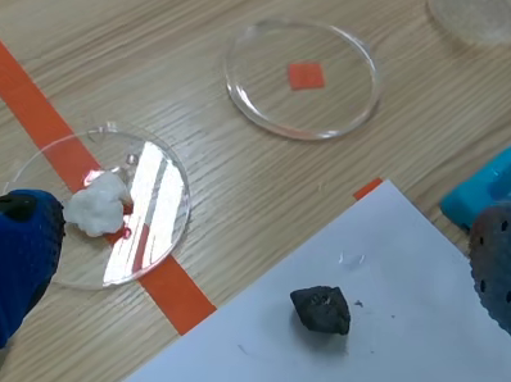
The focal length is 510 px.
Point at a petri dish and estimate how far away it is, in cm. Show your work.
Position in the image: (310, 109)
Edges: (225, 69), (379, 91)
Span in pixels = sqrt((379 - 225)^2 + (91 - 69)^2) = 156 px
True span: about 9.2 cm
Depth = focal length * true span / span in pixels = 510 * 9.2 / 156 = 30.1 cm
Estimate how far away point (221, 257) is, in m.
0.241
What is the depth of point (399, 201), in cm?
25.9
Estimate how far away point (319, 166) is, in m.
0.270
